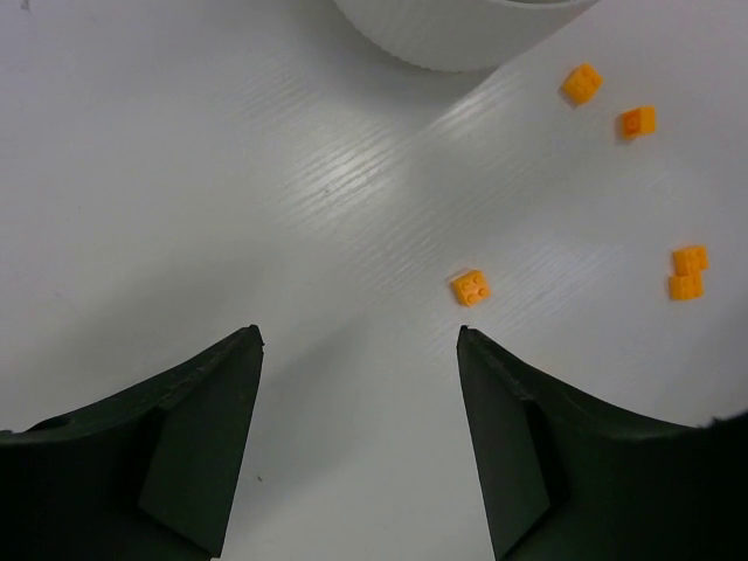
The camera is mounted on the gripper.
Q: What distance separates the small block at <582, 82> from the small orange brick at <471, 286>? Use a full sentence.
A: The distance from the small block at <582, 82> to the small orange brick at <471, 286> is 14 centimeters.
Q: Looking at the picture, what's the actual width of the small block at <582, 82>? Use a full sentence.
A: The width of the small block at <582, 82> is 2 centimeters.
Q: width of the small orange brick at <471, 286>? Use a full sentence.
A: The small orange brick at <471, 286> is approximately 2 centimeters in width.
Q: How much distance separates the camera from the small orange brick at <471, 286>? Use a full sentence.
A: In this image, the depth of the small orange brick at <471, 286> is roughly 26 centimeters.
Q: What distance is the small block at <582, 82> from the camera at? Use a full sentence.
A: The camera depth at the small block at <582, 82> is 26 centimeters.
